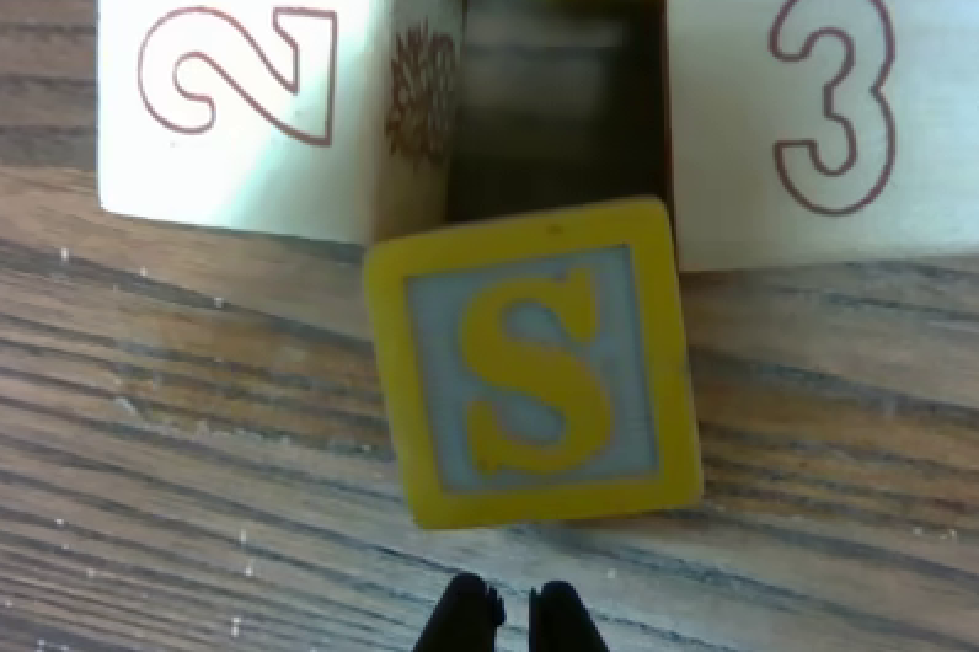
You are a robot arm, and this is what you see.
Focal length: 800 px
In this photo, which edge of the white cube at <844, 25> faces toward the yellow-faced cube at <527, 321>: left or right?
left

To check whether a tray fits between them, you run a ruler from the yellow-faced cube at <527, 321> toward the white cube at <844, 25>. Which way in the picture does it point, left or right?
right

